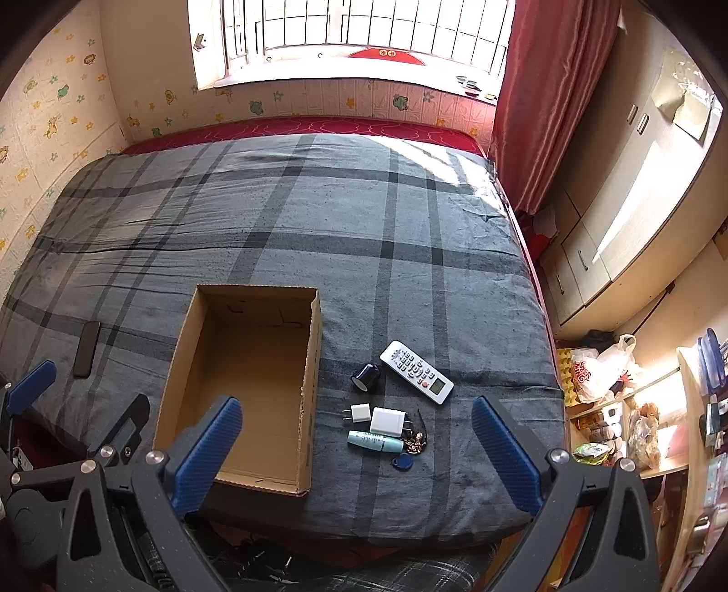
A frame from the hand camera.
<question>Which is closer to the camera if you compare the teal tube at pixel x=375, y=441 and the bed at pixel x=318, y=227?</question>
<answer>The teal tube.</answer>
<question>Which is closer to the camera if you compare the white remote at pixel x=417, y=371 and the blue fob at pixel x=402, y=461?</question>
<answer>The blue fob.</answer>
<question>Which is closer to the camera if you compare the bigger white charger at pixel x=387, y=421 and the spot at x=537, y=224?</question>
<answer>The bigger white charger at pixel x=387, y=421.</answer>
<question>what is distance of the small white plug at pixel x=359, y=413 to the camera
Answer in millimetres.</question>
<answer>Approximately 422 millimetres.</answer>
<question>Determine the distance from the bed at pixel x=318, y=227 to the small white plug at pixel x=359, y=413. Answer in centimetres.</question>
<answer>Approximately 44.2 centimetres.</answer>
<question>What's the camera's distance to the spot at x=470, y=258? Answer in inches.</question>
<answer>Approximately 24.4 inches.</answer>
